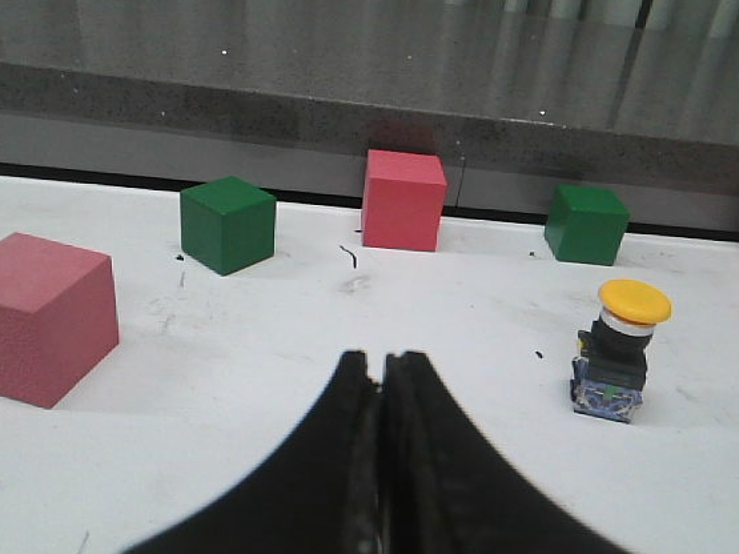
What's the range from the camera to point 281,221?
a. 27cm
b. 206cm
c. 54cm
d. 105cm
c
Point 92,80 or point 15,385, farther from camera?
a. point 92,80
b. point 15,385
a
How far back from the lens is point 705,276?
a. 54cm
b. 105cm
a
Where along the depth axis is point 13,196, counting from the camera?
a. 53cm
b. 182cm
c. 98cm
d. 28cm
a
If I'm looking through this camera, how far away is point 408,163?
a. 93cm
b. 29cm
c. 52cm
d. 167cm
c
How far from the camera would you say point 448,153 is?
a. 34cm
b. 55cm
b
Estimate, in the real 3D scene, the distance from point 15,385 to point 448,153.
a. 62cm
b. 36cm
b
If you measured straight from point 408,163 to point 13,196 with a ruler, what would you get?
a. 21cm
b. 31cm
b
